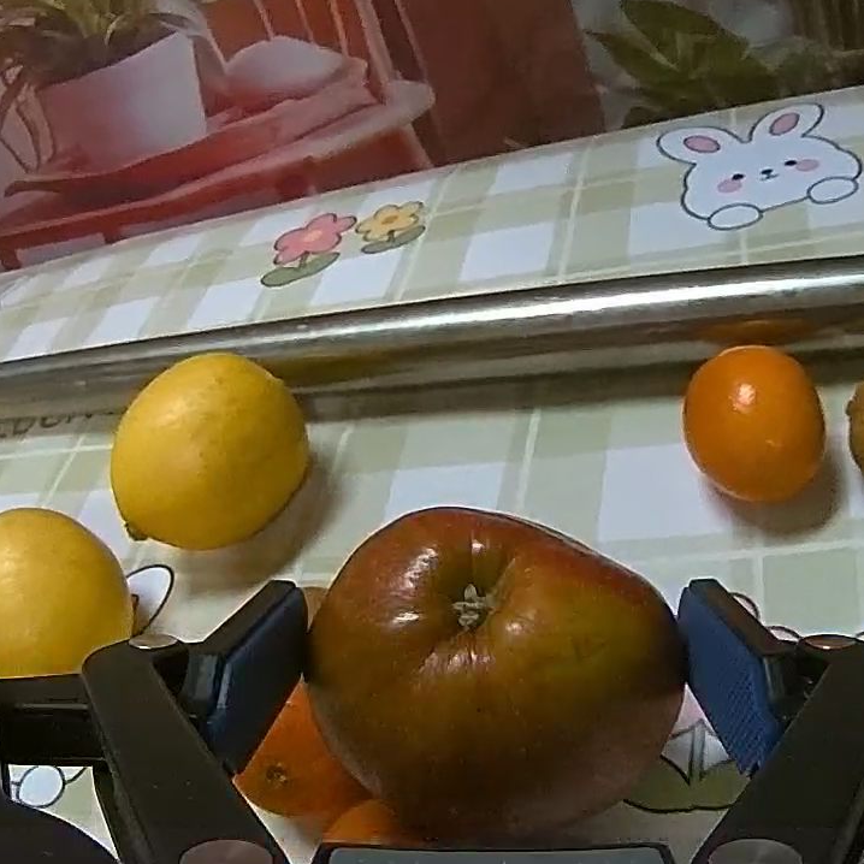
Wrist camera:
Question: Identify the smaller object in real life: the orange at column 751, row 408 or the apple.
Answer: the orange

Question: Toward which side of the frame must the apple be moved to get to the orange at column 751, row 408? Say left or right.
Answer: right

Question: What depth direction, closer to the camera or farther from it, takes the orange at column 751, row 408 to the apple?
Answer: closer

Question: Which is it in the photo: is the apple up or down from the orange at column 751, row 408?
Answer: down

